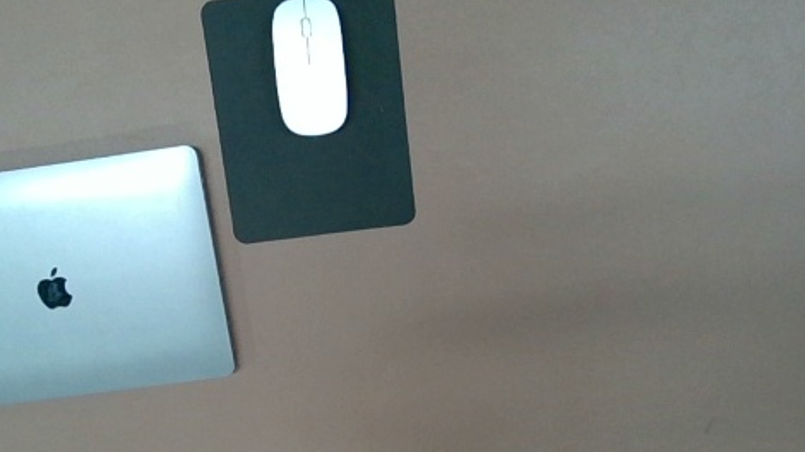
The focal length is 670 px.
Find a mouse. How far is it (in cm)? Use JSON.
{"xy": [310, 64], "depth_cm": 55.2}
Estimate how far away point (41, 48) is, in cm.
56.5
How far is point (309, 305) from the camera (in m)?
0.614
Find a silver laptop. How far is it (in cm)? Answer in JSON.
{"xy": [55, 279], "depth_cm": 60.0}
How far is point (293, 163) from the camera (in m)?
0.587
